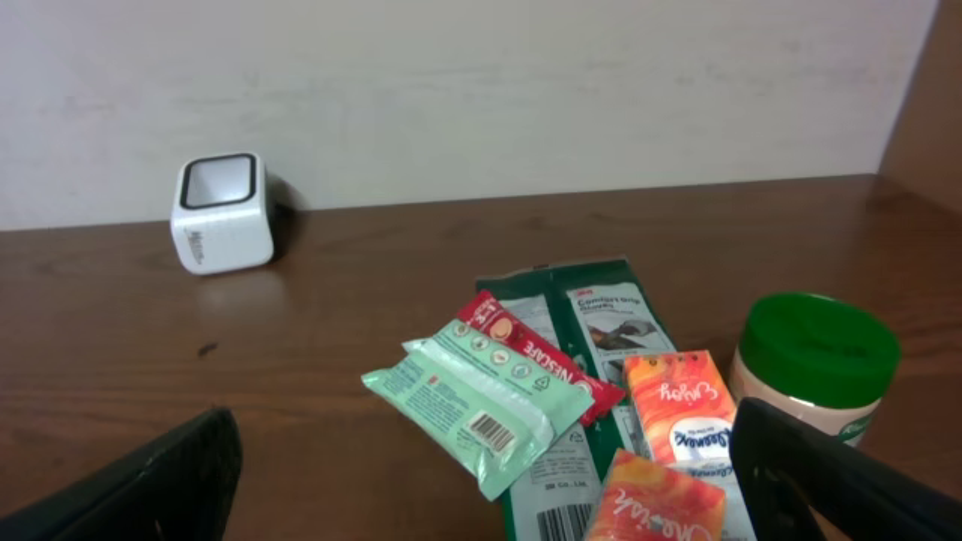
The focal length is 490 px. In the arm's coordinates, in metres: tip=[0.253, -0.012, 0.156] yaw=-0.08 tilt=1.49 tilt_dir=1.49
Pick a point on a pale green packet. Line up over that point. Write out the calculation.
Pale green packet: at (477, 406)
Where the gripper would land: below the picture
Offset right in the picture ≈ -0.010 m
Offset up in the picture ≈ 0.148 m
Picture right, in the arm's axes = (cos(yaw), sin(yaw)) = (cos(-0.08), sin(-0.08)) = (0.997, -0.080)
Picture up, in the arm's axes = (-sin(yaw), cos(yaw)) = (0.080, 0.997)
Move = offset right × picture right + offset up × picture up = -0.010 × (0.997, -0.080) + 0.148 × (0.080, 0.997) = (0.002, 0.148) m
Target = tip + move = (0.253, -0.012) + (0.002, 0.148) = (0.255, 0.136) m
Length of the move = √(0.002² + 0.148²) = 0.148 m
Lined up before the move (within 0.02 m)? 0.148 ≥ 0.02, so no
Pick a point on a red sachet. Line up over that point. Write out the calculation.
Red sachet: at (535, 353)
Where the gripper would land: below the picture
Offset right in the picture ≈ 0.030 m
Offset up in the picture ≈ 0.198 m
Picture right, in the arm's axes = (cos(yaw), sin(yaw)) = (cos(-0.08), sin(-0.08)) = (0.997, -0.080)
Picture up, in the arm's axes = (-sin(yaw), cos(yaw)) = (0.080, 0.997)
Move = offset right × picture right + offset up × picture up = 0.030 × (0.997, -0.080) + 0.198 × (0.080, 0.997) = (0.046, 0.195) m
Target = tip + move = (0.253, -0.012) + (0.046, 0.195) = (0.299, 0.183) m
Length of the move = √(0.046² + 0.195²) = 0.200 m
Lined up before the move (within 0.02 m)? 0.200 ≥ 0.02, so no
